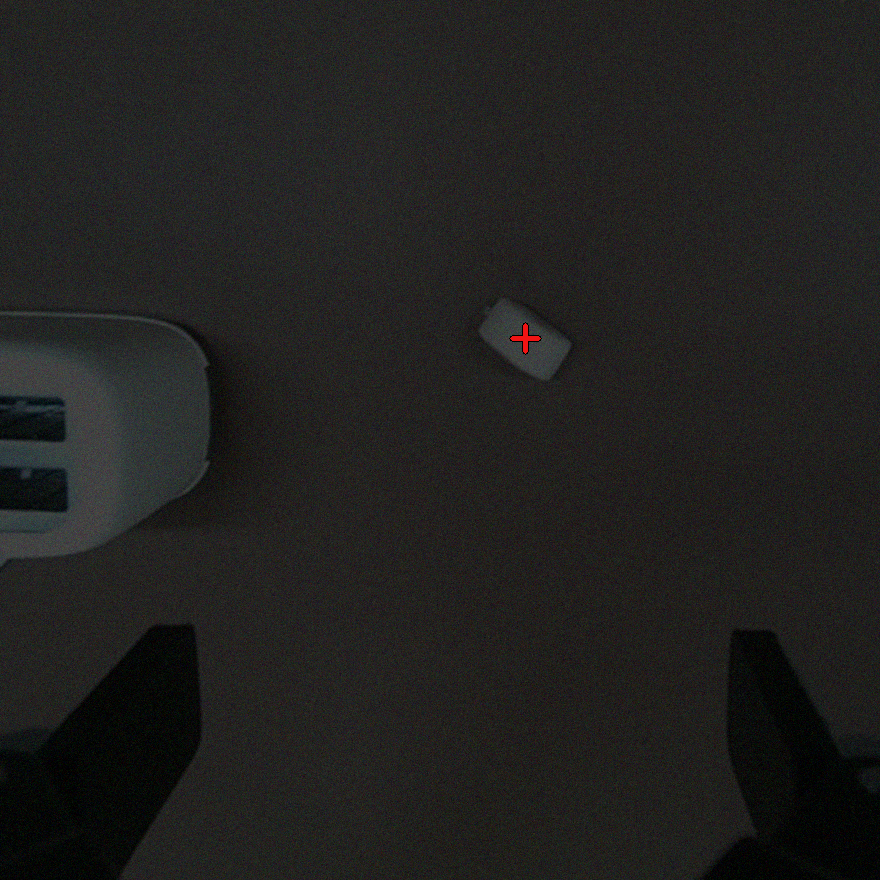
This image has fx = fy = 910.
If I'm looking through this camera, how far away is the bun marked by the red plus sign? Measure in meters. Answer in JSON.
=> {"estimate_m": 0.642}
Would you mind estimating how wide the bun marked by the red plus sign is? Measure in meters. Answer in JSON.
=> {"estimate_m": 0.042}
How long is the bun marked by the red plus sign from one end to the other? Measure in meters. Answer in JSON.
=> {"estimate_m": 0.071}
